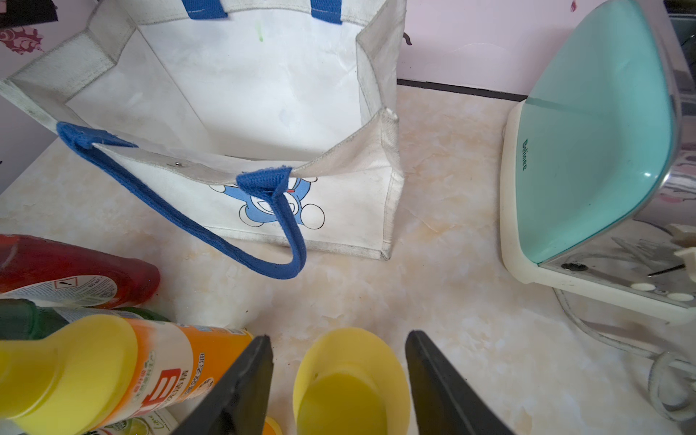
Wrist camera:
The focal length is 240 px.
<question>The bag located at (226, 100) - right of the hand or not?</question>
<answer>No</answer>
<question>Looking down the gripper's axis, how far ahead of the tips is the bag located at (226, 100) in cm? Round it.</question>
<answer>Looks like 32 cm.</answer>
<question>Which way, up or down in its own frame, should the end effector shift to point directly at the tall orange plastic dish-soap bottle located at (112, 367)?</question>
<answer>Shift down.</answer>
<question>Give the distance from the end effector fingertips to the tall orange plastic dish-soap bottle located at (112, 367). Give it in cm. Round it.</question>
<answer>My estimate: 13 cm.</answer>
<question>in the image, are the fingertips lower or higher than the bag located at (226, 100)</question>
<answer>In the image, the fingertips appear lower than the bag located at (226, 100).</answer>
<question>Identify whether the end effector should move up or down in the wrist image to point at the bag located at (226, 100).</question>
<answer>Up, in the camera frame.</answer>
